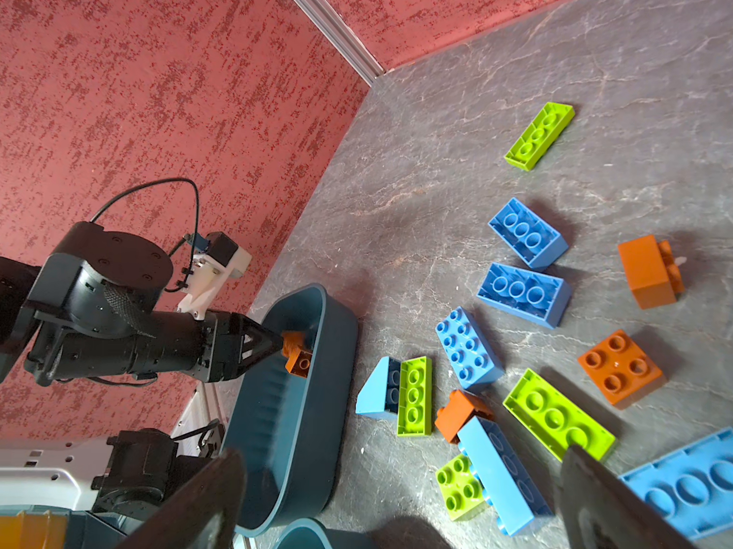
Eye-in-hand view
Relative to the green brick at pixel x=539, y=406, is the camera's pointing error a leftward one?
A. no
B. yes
B
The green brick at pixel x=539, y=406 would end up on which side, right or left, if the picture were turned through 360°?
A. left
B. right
B
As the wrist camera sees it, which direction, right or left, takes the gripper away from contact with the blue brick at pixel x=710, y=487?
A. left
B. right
A
